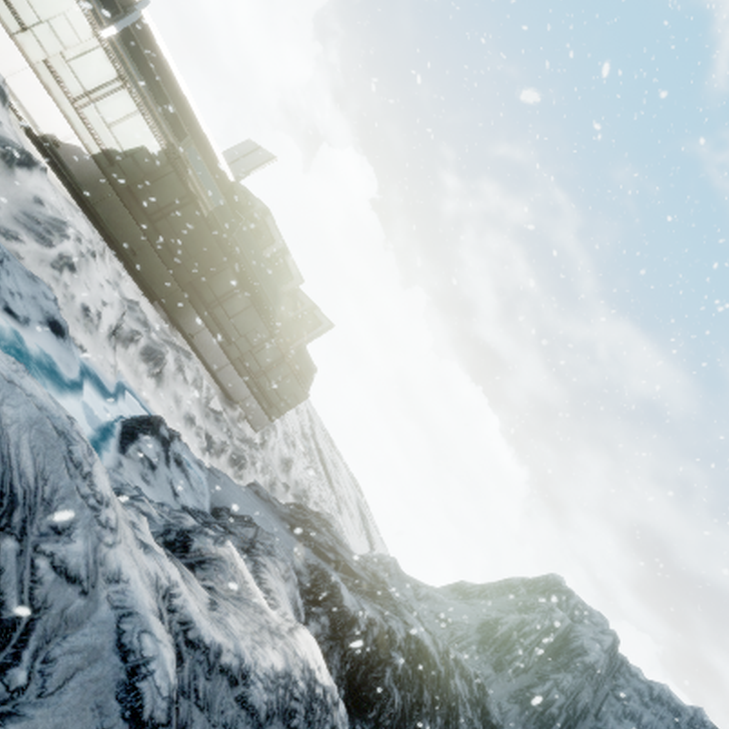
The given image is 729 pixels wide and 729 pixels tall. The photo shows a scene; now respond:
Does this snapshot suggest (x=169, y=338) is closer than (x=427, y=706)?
No

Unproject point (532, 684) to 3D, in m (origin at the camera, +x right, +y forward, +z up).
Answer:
(8.05, 29.09, -15.23)

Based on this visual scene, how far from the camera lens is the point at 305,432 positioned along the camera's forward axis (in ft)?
142

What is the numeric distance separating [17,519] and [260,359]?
19211 millimetres

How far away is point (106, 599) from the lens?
120 inches

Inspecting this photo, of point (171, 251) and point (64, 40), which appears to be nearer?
point (64, 40)

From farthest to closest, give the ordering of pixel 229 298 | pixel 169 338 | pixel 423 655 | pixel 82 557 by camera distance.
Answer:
1. pixel 229 298
2. pixel 169 338
3. pixel 423 655
4. pixel 82 557

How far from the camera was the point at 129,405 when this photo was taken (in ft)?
45.1

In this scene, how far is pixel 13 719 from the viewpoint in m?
2.30

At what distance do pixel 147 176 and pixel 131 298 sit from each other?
11.7 feet

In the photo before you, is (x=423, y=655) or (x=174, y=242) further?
(x=174, y=242)

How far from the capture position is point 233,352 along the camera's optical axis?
826 inches

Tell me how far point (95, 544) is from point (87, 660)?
0.59 metres

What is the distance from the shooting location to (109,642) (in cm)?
290

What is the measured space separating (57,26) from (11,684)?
16.0m

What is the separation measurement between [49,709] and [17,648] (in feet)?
0.91

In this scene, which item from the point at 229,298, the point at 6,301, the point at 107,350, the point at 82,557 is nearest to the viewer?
the point at 82,557

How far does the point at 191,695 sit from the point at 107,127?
15.5 m

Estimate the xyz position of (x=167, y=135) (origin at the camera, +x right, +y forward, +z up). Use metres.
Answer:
(-5.77, 16.59, 6.77)

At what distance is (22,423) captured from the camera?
305 cm

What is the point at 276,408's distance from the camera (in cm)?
2335

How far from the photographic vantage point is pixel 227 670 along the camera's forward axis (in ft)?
13.5

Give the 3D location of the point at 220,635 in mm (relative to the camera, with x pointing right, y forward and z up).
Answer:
(-1002, 4202, -1854)
